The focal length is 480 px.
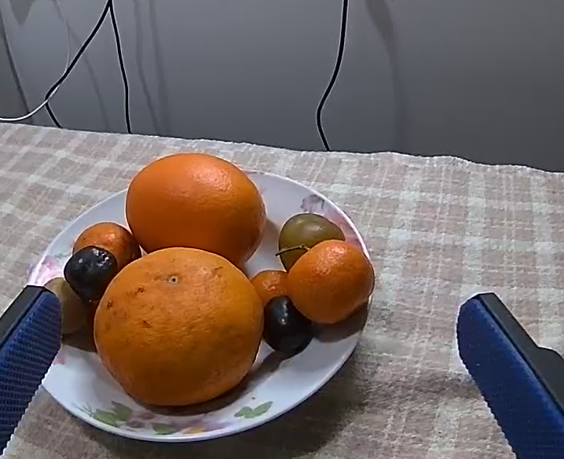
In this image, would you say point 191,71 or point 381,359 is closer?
point 381,359

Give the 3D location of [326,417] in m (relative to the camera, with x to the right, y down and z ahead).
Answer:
(0.021, 0.086, 0.209)

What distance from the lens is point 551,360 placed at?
8.0 cm

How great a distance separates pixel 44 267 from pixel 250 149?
0.192 metres

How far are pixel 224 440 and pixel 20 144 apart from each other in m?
0.356

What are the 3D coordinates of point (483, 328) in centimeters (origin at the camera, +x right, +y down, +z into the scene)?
(4.3, 2.3, 9.8)

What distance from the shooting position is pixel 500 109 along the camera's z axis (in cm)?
45.1

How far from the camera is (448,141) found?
1.621 ft

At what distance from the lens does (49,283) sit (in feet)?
0.727

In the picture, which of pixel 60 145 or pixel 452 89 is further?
pixel 452 89

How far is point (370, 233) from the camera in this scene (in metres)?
0.297

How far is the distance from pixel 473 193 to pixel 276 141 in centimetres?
29.1

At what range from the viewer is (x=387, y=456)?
192 mm

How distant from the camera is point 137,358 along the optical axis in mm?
178

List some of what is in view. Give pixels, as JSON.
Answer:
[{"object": "tiny orange fruit", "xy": [269, 284]}]

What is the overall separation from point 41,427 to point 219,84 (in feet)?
1.386

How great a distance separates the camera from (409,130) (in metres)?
0.500

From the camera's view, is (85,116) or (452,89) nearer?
(452,89)
